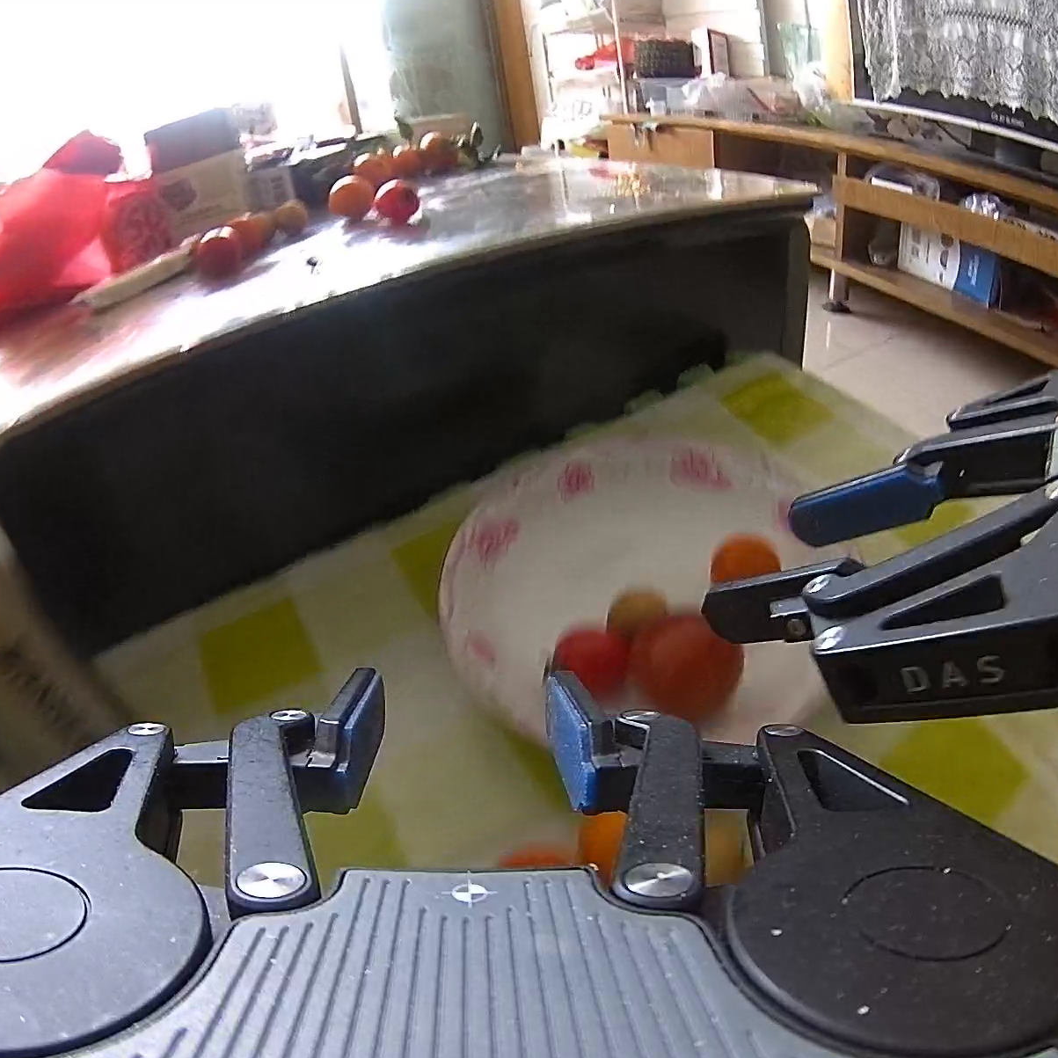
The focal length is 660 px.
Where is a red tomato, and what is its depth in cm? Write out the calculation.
Position in the image: (590, 653)
Edges: (563, 635), (624, 677)
Span in the image = √((624 - 563)² + (677 - 635)²) = 74 px
Physical span ≈ 2.8 cm
Distance = focal length · physical span / span in the image = 660 · 2.8 / 74 = 25.0 cm
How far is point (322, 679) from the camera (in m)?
0.288
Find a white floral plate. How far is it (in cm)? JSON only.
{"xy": [594, 521], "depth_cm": 31.7}
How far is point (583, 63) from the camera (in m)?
1.713
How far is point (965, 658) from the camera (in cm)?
8.4
